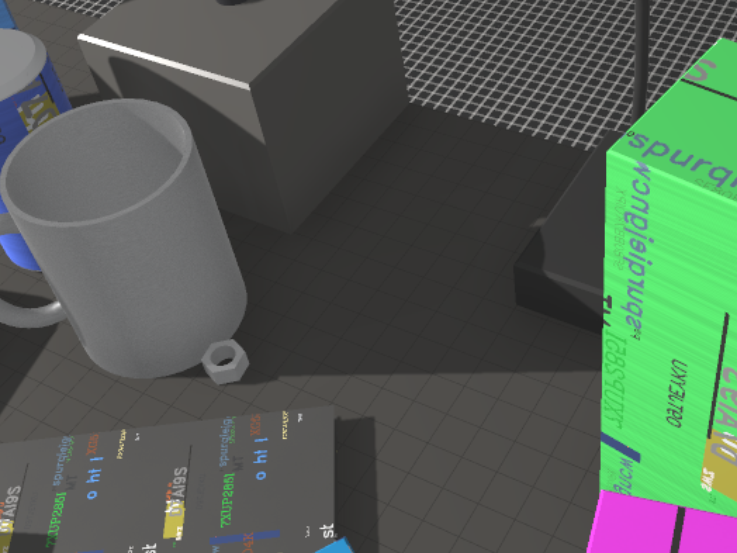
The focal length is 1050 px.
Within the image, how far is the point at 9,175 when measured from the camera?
1.632ft

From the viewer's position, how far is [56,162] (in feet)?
1.74

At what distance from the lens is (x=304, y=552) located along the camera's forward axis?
0.45m

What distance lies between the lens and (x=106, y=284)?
0.49m

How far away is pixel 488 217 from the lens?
1.912 ft

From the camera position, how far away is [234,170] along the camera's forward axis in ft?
1.91

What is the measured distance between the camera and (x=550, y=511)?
453 mm

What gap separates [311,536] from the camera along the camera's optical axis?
453mm

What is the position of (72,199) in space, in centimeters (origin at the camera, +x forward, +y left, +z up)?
(54.6, 15.0, 3.9)

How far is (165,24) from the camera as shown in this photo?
57.0 centimetres
